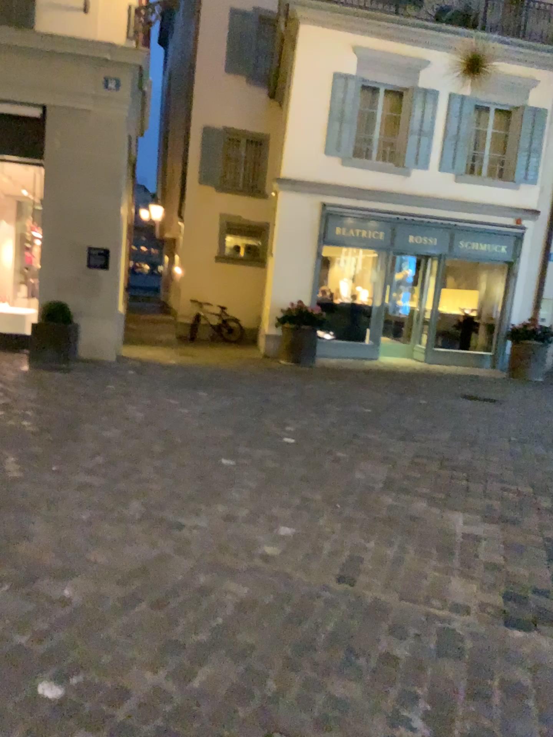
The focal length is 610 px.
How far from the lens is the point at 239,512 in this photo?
3.39 meters

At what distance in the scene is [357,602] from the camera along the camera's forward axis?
255 cm

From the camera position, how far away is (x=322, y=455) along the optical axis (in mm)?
4594

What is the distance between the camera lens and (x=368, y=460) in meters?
4.58

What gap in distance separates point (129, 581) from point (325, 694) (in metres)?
0.95

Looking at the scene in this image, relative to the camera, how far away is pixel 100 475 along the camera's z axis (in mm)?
3758

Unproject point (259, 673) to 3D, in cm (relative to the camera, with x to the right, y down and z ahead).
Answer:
(-5, 103, 201)

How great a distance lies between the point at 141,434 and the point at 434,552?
246 centimetres

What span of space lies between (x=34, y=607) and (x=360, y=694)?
1201mm

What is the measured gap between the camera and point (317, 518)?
3418 millimetres

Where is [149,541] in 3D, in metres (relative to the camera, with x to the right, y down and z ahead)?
(-0.60, 0.86, 2.91)

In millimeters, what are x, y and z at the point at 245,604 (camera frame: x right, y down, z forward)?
(-121, 969, 2426)

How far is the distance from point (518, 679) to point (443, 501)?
5.84 feet

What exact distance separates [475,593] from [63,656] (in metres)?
1.74

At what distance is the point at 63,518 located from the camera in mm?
3072

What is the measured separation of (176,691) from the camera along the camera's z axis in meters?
1.87

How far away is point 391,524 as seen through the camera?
11.2ft
